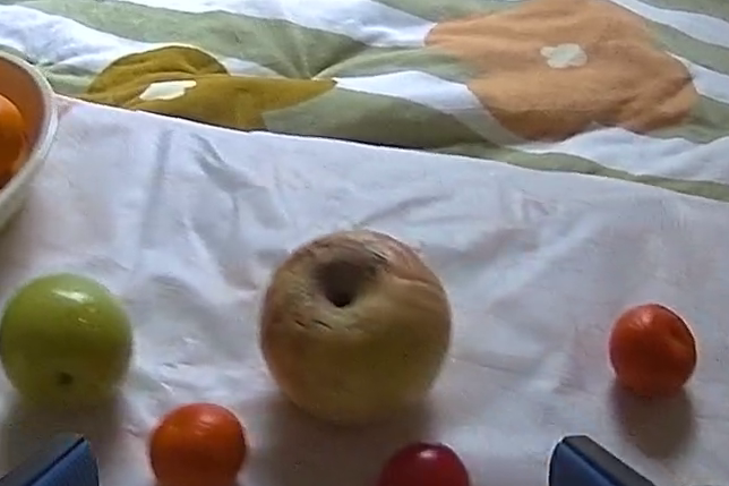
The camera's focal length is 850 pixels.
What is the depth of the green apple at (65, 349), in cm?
32.7
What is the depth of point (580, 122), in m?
0.792
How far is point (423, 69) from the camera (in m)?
0.833
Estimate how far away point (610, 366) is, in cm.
34.6
